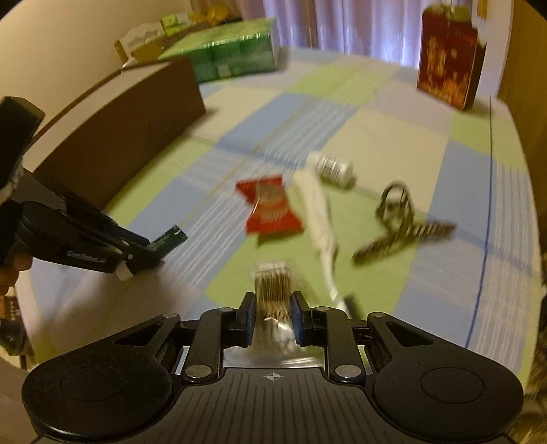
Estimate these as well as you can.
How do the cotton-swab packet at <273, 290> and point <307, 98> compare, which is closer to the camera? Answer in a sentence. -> Comparing the cotton-swab packet at <273, 290> with point <307, 98>, the nearer to the camera is the cotton-swab packet at <273, 290>.
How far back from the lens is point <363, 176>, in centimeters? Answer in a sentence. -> The z-distance from the camera to point <363, 176> is 27.4 cm.
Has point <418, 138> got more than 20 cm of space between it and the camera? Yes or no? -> Yes
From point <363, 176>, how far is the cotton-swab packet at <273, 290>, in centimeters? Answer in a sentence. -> From point <363, 176> to the cotton-swab packet at <273, 290> it is 19.6 cm.
